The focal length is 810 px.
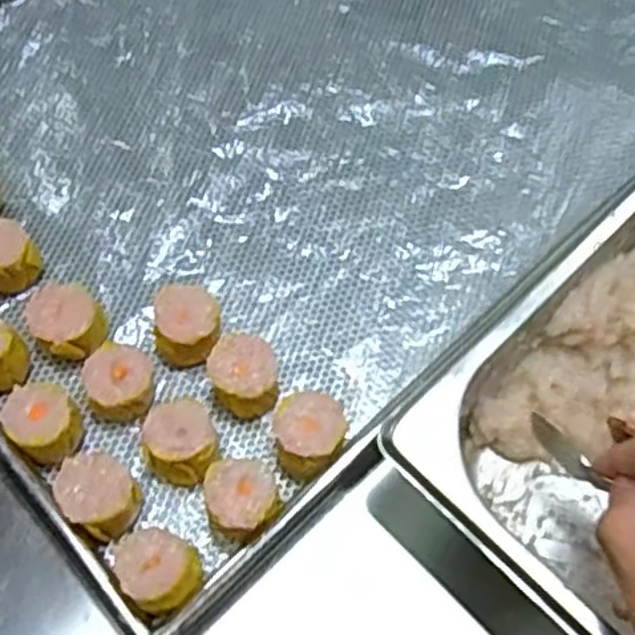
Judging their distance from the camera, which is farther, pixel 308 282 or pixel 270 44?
pixel 270 44

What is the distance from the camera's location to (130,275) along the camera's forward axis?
0.48 metres

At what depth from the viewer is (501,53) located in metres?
0.56

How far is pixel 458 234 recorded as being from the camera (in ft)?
1.61

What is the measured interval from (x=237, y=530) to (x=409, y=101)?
0.31 m

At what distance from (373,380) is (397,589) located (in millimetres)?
202

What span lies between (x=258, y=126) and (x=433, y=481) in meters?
0.28

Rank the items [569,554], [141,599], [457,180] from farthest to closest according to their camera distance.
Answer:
[457,180], [569,554], [141,599]

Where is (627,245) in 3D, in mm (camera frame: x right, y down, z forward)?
(180, -42, 468)

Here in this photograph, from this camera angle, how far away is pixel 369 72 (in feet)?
1.81

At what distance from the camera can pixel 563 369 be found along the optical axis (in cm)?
43.6

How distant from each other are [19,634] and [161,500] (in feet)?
0.30

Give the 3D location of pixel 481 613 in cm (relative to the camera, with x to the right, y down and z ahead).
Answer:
(8.2, 14.7, 40.9)

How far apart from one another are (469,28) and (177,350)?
0.32 metres

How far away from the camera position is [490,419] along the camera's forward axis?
0.42 metres

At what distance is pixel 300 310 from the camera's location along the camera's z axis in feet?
1.54

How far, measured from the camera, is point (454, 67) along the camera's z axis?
55.3 centimetres

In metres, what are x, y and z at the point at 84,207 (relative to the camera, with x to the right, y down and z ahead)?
(-0.145, -0.069, 0.497)

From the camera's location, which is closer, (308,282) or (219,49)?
(308,282)

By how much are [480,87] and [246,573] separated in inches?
13.81

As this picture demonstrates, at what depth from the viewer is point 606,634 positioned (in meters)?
0.34

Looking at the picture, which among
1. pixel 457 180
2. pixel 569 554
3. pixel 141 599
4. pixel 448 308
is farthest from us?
pixel 457 180
